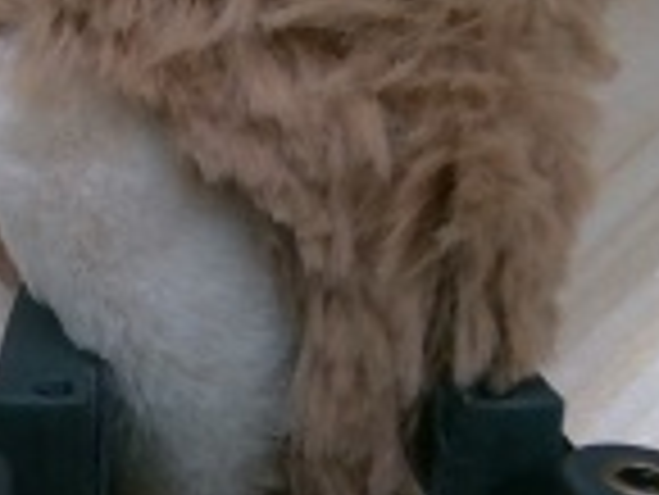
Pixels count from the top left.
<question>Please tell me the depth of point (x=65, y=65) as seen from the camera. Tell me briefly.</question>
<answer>About 6.3 centimeters from the camera.</answer>
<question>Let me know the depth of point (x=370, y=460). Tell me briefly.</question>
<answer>Roughly 6.8 centimeters from the viewpoint.</answer>
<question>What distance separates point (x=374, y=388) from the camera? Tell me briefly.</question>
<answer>Roughly 6.6 centimeters.</answer>
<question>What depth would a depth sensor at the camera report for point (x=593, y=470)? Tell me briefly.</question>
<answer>Looks like 6.7 centimeters.</answer>
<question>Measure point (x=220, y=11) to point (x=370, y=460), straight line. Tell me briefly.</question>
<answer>~3.1 centimeters</answer>
